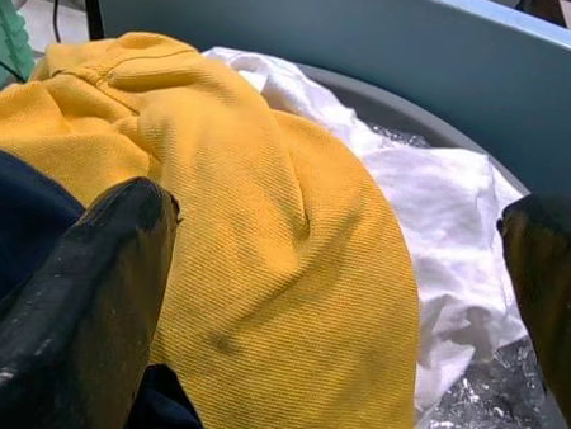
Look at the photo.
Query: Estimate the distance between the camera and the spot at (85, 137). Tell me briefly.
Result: I'd estimate 17.2 centimeters.
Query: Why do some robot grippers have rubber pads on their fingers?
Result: Rubber pads add friction, so held objects are less likely to slip.
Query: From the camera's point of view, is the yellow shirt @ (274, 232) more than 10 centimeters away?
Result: yes
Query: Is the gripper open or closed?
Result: The gripper is open, with its two fingers apart.
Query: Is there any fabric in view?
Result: Yes, there is.
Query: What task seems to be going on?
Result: Handling laundry or clothes
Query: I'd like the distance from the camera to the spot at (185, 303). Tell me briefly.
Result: It's roughly 13.5 centimeters from the lens.
